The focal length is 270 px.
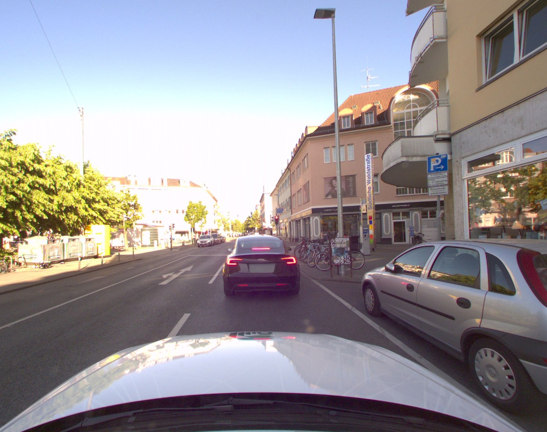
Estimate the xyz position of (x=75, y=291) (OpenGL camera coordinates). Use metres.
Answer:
(-5.95, -2.22, -7.29)

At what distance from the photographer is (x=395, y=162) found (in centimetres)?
962

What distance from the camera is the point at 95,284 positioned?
829cm

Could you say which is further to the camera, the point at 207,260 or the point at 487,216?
the point at 207,260

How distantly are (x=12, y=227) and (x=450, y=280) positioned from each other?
17282 mm

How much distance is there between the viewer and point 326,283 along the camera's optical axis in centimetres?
779

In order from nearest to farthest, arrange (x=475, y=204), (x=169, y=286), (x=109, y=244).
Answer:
(x=169, y=286) → (x=475, y=204) → (x=109, y=244)

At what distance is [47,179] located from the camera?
1404 centimetres

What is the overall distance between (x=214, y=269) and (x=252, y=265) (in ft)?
19.3

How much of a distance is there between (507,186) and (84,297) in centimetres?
1268

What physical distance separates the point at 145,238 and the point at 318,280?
3291 centimetres

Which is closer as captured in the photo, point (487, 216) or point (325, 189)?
point (487, 216)

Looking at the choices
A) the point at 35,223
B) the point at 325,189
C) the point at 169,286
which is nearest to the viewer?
the point at 169,286

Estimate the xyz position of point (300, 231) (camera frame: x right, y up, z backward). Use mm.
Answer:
(3388, -2110, -35587)

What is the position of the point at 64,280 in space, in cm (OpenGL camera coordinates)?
(-837, -254, -968)

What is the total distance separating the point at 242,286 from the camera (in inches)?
225

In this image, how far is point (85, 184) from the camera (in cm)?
1724

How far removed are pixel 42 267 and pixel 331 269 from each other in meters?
14.3

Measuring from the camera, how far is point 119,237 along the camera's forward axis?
32.6 meters

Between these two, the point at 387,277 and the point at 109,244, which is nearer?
the point at 387,277

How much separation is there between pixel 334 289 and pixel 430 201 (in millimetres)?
22137

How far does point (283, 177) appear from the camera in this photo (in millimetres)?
46612

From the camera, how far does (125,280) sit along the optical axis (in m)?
8.83
